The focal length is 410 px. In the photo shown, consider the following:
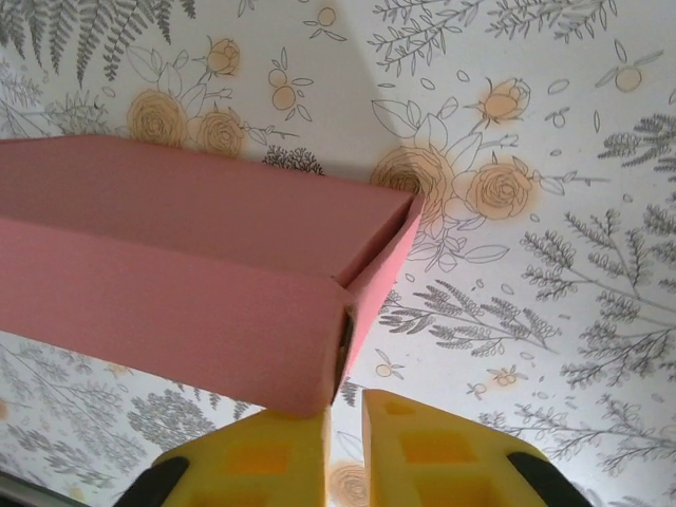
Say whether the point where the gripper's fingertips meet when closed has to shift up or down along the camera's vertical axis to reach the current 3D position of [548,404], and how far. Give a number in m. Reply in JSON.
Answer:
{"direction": "down", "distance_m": 0.042}

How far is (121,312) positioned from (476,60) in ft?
0.559

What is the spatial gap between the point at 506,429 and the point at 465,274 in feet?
0.298

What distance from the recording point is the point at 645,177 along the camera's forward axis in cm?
17.3

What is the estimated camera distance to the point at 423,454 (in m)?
0.073

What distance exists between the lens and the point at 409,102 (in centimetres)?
19.2

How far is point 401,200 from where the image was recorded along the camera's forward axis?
0.182m

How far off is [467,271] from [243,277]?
14.8 cm

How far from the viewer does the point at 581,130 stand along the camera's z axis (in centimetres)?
17.5

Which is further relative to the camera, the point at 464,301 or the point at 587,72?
the point at 464,301

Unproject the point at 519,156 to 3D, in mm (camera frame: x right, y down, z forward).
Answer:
(80, -43, 185)

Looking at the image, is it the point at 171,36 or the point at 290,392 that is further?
the point at 171,36

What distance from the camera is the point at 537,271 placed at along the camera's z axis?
19.6cm

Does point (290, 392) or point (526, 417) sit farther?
point (526, 417)

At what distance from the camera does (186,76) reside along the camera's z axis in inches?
8.66

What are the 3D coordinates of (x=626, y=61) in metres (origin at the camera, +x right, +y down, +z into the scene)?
(0.115, -0.077, 0.165)

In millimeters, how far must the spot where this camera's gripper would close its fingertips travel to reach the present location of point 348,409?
165

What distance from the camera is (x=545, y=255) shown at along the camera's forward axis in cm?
19.3

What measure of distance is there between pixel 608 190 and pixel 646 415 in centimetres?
11.3

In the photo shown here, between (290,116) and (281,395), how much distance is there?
6.30 inches

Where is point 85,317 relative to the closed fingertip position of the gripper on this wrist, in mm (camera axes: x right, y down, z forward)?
(-60, -21, 1)

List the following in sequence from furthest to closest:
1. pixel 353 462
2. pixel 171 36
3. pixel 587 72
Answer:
1. pixel 353 462
2. pixel 171 36
3. pixel 587 72

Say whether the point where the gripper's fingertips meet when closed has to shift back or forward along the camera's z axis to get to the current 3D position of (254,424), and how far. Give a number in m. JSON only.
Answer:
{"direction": "back", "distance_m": 0.017}

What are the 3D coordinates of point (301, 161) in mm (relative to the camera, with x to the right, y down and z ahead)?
(-21, -48, 215)

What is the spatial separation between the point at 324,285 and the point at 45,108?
26.6 centimetres

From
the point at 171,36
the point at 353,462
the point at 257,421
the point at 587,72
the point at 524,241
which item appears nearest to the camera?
the point at 257,421

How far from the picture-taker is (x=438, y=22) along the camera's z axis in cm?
18.0
